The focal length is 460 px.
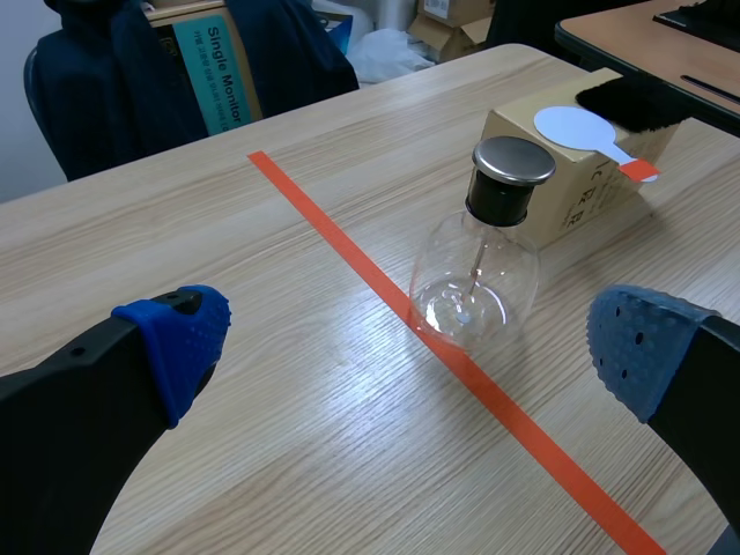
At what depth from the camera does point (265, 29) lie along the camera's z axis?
0.561 m

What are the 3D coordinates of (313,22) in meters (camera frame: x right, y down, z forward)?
(-0.091, -0.402, 0.685)

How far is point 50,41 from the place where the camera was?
533mm

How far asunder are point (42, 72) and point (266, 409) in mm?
496

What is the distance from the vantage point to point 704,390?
0.078 m

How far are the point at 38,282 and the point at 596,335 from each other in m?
0.446

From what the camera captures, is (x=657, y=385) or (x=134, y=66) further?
(x=134, y=66)

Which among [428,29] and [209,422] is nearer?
[209,422]

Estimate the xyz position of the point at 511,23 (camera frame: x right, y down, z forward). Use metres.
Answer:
(0.359, -0.688, 1.174)

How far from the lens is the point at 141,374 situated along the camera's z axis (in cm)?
8.4

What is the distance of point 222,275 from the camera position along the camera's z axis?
0.403 m

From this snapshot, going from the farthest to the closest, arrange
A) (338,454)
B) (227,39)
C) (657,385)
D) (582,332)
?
(227,39), (582,332), (338,454), (657,385)

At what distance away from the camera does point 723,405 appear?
7.6cm

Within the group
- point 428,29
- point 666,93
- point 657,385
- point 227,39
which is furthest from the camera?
point 428,29

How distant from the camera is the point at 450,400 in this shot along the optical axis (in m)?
0.333

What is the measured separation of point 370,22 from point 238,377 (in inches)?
95.93

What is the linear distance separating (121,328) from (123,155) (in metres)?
0.560

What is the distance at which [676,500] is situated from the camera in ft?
0.958

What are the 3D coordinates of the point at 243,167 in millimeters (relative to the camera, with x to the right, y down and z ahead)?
(-146, -135, 508)

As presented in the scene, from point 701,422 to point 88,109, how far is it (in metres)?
0.642

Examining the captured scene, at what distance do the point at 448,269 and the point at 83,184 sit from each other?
407mm

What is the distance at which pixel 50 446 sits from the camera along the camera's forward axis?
65 millimetres

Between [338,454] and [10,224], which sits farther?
[10,224]
